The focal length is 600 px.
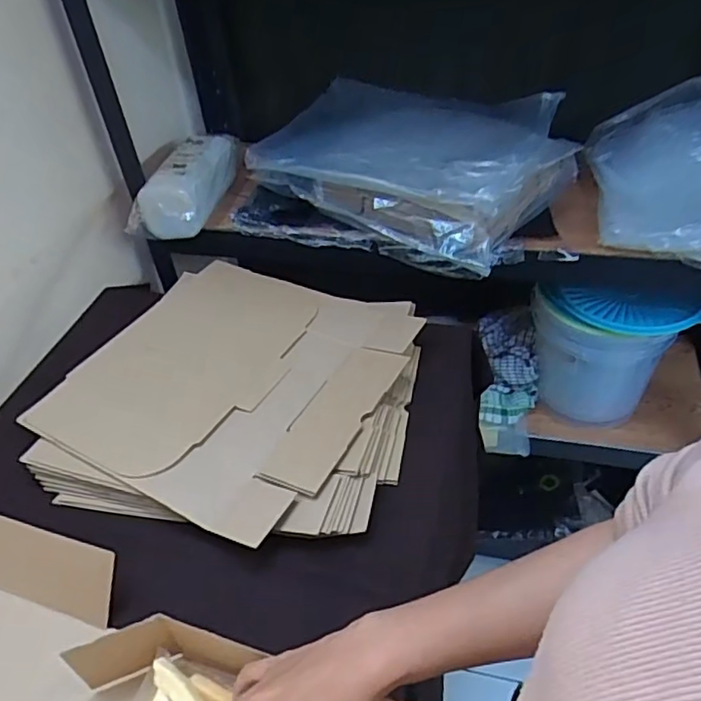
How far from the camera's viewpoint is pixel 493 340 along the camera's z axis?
3.554ft

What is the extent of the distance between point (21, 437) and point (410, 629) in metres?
0.495

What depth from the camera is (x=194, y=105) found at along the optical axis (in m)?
1.022

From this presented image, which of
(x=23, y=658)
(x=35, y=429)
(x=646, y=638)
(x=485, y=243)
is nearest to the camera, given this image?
(x=646, y=638)

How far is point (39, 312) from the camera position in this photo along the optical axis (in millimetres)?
802

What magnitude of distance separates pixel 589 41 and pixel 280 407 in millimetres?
926

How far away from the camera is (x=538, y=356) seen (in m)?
1.021

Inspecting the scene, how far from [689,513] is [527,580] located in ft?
0.545

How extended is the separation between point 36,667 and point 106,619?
6.3 centimetres

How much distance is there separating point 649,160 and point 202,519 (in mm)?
758

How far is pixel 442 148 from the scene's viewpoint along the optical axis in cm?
85.6

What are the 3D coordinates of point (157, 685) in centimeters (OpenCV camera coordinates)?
(-14.3, 24.8, 44.6)

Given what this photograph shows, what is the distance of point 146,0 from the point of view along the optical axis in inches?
34.35

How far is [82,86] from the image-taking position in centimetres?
77.1

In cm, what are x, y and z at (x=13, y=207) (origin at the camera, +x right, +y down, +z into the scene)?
(-42.9, -18.2, 76.5)

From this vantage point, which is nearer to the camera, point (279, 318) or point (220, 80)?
point (279, 318)

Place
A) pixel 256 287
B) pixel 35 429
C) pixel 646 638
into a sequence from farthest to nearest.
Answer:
pixel 256 287, pixel 35 429, pixel 646 638

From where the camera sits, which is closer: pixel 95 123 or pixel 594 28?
pixel 95 123

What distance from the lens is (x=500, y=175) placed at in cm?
74.7

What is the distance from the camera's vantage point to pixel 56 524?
0.625m

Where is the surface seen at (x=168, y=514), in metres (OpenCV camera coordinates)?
(-0.180, 0.163, 0.596)

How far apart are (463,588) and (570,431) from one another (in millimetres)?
705
